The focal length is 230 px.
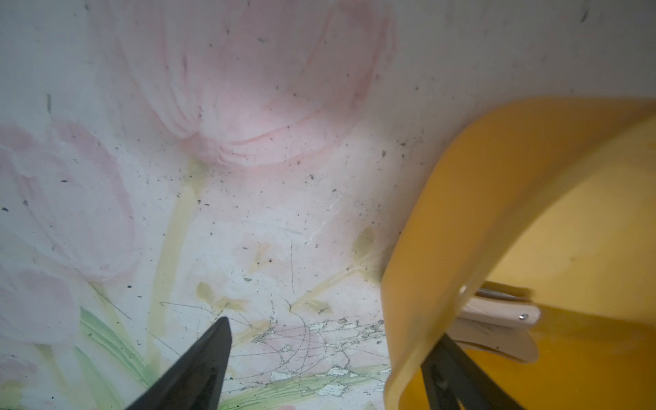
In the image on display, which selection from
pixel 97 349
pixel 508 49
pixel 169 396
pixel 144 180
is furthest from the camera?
pixel 97 349

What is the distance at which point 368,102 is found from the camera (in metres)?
0.105

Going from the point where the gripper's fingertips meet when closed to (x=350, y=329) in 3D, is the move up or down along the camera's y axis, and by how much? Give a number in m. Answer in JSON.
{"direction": "down", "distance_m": 0.043}

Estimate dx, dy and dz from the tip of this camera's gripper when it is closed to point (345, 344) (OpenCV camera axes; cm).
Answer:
(1.8, 6.0, 9.2)

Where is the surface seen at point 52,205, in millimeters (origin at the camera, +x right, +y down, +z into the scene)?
(-154, 3, 130)

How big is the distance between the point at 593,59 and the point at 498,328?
15.0 cm

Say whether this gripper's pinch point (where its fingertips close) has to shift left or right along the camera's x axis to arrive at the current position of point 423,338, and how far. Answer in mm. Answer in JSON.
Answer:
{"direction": "right", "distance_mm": 31}

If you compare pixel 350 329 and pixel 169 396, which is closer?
pixel 169 396

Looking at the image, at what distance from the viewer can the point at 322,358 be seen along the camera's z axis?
196 millimetres

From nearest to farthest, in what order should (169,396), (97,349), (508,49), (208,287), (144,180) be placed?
(169,396) → (508,49) → (144,180) → (208,287) → (97,349)

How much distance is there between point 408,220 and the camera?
5.25 inches

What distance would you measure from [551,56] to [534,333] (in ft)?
0.582

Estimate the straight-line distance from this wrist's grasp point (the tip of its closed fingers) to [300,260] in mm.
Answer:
56

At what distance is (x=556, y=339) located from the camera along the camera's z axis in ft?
0.562

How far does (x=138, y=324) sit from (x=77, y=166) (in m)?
0.121

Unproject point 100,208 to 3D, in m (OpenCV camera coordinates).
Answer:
(-0.128, 0.005, 0.131)

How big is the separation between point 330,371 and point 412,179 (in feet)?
0.588

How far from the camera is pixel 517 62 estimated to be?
0.322ft

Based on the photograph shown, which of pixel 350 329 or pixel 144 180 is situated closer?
pixel 144 180

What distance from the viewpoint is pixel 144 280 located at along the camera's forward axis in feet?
0.513

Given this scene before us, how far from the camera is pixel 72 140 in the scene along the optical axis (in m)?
0.114

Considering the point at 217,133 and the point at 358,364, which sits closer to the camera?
the point at 217,133

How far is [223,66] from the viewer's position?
99 millimetres

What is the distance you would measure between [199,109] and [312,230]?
81 millimetres

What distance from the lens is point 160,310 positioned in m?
0.170

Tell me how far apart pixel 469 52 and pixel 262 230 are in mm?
130

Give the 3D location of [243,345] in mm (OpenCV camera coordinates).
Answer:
(-66, 112, 188)
